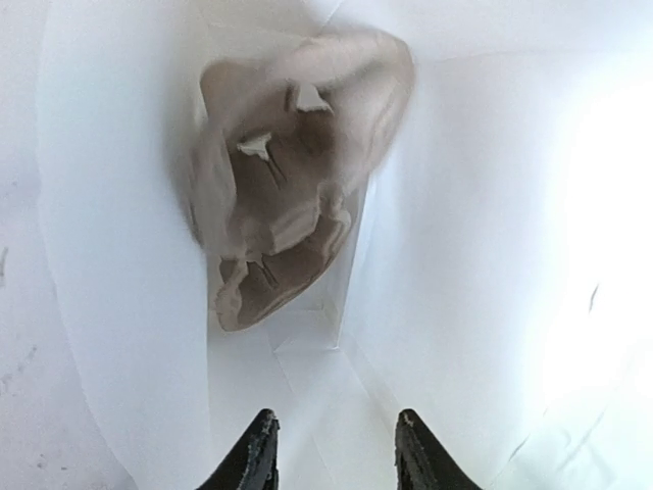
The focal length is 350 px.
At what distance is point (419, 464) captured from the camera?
69mm

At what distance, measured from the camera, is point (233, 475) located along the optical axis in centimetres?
5.9

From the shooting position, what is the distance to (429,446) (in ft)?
0.233

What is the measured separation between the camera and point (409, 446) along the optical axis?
78 millimetres

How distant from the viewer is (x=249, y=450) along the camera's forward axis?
69 mm
